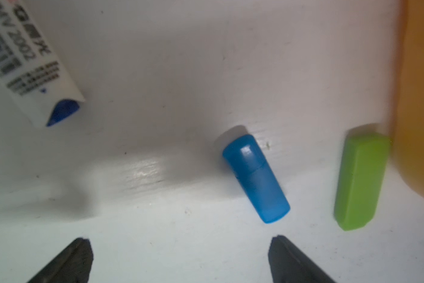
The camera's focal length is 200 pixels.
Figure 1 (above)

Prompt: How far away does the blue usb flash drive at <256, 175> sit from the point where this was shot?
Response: 9.8 centimetres

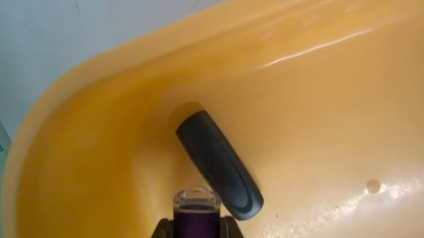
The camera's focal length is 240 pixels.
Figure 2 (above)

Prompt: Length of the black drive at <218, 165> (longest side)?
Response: 5.3 centimetres

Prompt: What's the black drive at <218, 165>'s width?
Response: 1.9 centimetres

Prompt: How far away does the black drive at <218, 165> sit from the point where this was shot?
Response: 11.5 centimetres

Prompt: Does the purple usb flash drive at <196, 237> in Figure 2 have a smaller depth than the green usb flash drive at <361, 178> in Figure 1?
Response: yes

